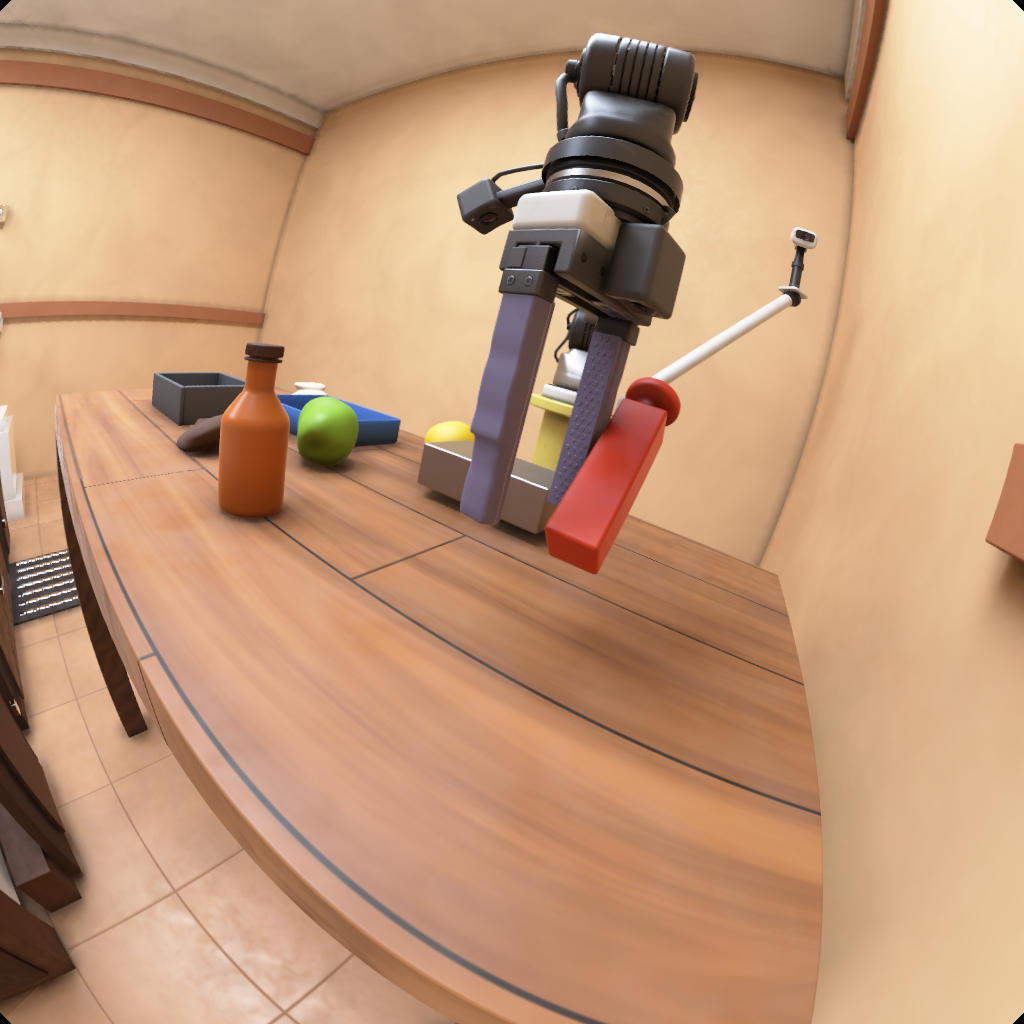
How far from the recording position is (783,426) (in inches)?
47.78

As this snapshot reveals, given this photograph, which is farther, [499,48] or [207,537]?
[499,48]

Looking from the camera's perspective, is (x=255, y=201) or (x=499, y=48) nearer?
(x=499, y=48)

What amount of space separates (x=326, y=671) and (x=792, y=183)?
1830 millimetres

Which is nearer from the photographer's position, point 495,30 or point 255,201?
point 495,30

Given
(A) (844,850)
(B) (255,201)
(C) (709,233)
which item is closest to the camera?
(A) (844,850)

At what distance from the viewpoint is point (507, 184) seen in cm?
149.4

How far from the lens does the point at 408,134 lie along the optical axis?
166.7cm

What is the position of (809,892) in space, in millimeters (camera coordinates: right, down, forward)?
(112, 143, 88)

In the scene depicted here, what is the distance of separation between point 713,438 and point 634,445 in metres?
1.297

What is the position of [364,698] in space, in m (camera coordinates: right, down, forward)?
(-0.060, 0.075, 0.156)

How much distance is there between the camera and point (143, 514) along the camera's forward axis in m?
0.223

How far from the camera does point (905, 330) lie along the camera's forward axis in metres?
0.468

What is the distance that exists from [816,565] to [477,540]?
73.5 centimetres

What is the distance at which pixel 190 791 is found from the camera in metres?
0.609

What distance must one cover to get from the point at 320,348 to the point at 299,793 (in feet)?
8.313

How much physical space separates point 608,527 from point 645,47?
25.0 centimetres

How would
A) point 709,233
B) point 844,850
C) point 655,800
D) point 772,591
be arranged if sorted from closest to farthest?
point 655,800 < point 844,850 < point 772,591 < point 709,233

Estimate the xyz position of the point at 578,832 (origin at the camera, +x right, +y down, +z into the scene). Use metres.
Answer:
(0.023, 0.110, 0.118)

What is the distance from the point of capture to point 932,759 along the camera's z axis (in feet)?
0.577

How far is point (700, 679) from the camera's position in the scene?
221 mm

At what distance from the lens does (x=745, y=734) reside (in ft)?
0.587

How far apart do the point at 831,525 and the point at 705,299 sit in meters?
0.943
